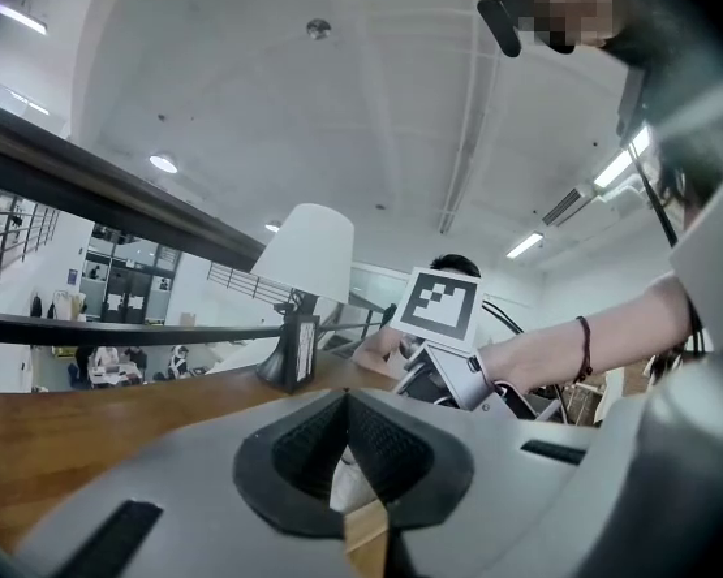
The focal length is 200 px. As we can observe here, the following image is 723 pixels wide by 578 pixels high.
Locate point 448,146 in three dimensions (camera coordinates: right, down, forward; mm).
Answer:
(1330, -2127, 2470)

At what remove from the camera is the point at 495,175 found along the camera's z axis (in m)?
2.574

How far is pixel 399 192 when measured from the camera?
391.7cm

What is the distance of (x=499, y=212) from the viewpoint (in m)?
3.353

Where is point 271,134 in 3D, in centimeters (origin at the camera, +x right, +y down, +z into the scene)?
(-162.4, -290.8, 290.5)

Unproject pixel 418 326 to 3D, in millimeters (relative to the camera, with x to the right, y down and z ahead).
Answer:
(44, 28, 146)

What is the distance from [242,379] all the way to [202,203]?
707.4 cm

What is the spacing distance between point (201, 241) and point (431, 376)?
40.3 centimetres

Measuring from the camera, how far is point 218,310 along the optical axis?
533.4 centimetres

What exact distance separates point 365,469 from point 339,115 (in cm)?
357.7

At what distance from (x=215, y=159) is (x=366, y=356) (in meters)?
5.734

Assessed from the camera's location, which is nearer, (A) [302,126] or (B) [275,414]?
(B) [275,414]

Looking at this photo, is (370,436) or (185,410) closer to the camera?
(370,436)

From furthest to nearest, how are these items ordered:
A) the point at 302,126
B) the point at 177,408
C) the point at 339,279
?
the point at 302,126 → the point at 339,279 → the point at 177,408

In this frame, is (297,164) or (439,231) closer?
(297,164)

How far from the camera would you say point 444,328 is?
138 millimetres

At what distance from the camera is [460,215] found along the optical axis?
385.9 cm

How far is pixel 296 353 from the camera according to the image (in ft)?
1.157

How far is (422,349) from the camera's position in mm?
139

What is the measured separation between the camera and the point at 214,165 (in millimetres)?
3820

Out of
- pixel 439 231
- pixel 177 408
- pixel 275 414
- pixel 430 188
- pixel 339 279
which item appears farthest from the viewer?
pixel 439 231

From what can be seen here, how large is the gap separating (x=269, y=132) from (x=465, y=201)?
3874 millimetres

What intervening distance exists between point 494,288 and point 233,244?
557.5cm
